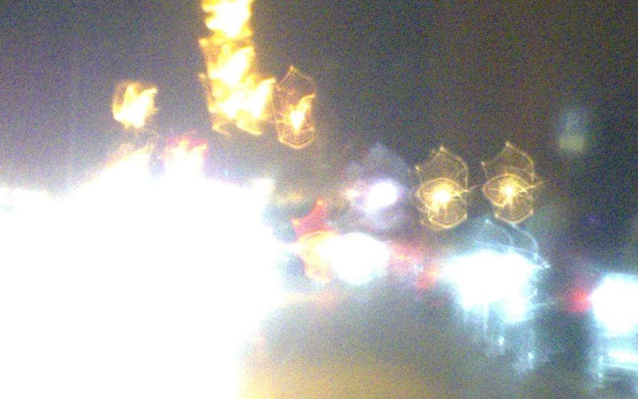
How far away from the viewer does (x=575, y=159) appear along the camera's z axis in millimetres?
38774

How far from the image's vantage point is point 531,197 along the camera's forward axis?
38.8 meters

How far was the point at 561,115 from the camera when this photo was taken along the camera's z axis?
38.7m

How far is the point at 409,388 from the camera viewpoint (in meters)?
20.9

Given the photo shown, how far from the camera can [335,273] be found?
5336 centimetres

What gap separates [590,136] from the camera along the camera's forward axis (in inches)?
1526

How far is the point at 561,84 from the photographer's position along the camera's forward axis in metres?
38.8
